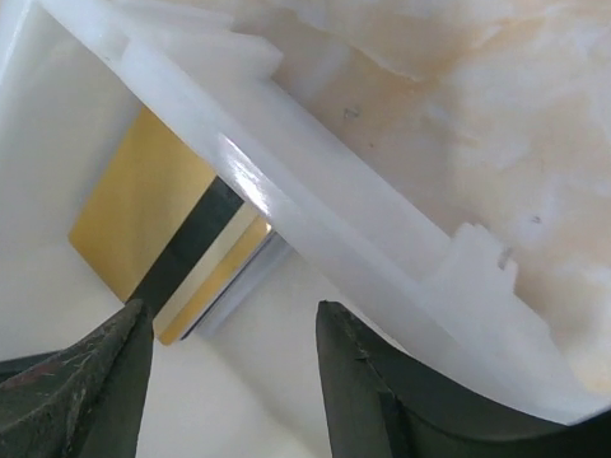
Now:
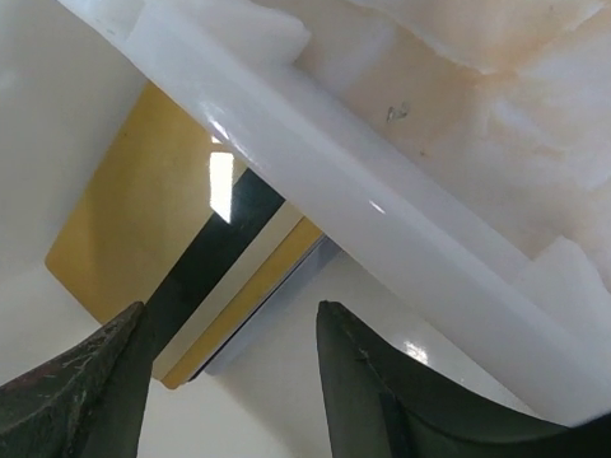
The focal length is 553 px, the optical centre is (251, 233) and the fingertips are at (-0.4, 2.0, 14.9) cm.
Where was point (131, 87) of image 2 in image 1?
[131, 102]
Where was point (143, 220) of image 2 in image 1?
[144, 205]
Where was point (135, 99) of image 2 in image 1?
[135, 110]
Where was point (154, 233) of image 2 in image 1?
[153, 215]
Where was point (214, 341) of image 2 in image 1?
[200, 305]
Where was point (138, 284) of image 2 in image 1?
[139, 250]
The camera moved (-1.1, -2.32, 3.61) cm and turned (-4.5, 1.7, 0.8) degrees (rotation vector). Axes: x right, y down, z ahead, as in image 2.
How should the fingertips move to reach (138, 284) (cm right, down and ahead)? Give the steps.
Match in image 1: (139, 250)
Lens distortion: small
Corrected for the turn = (139, 250) rotated by (4.5, -1.7, -0.8) degrees = (122, 208)
Parallax in y = 208 - 284 = -76 px
Pixels from centre = 208 - 233 = -25 px
Depth = (focal length * move down - pixels from centre * move ahead) / parallax = (553 * (-2.32) - (-25) * 3.61) / (-76) = (-1282.96 - (-90.25)) / (-76) = -1192.71 / (-76) = 15.7 cm
Right of the camera = (x - centre x) * depth / focal length = (138 - 251) * 15.7 / 553 = -3.2 cm
Down from the camera = (y - centre y) * depth / focal length = (284 - 233) * 15.7 / 553 = 1.4 cm
Offset = (right, down, depth) - fingertips = (-3.2, 1.4, 15.7) - (-0.4, 2.0, 14.9) = (-2.8, -0.6, 0.8) cm
Between the fingers? maybe
